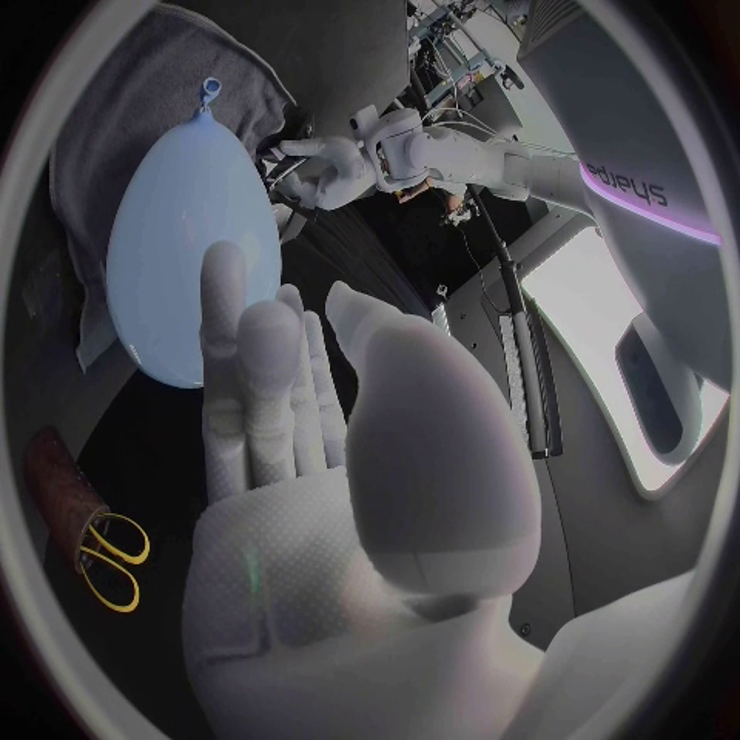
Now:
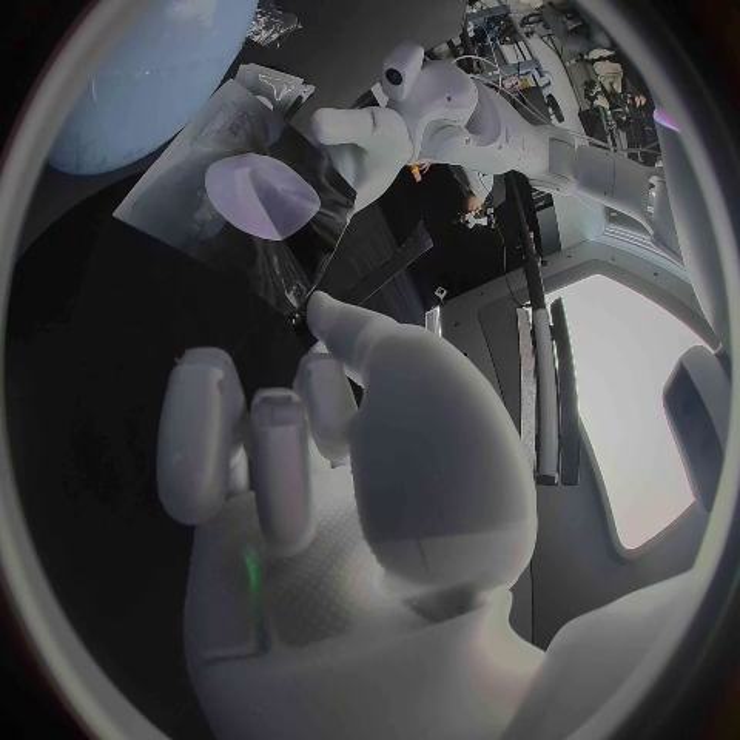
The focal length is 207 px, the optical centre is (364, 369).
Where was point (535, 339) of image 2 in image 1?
[517, 341]
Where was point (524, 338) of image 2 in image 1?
[508, 342]
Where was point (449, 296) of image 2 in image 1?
[450, 292]
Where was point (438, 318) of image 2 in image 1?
[444, 314]
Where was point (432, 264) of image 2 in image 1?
[429, 266]
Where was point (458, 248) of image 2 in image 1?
[450, 244]
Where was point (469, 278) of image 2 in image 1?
[466, 268]
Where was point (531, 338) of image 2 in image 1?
[513, 340]
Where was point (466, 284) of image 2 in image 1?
[464, 275]
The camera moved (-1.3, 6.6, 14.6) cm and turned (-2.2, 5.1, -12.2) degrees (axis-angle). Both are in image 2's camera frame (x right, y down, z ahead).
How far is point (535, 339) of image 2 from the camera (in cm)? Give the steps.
Same point in image 1: (517, 341)
Lens distortion: too large to triangulate
Depth ≈ 42.3 cm
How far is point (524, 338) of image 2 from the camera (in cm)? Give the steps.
Same point in image 1: (508, 342)
Lens distortion: too large to triangulate
Depth ≈ 43.8 cm
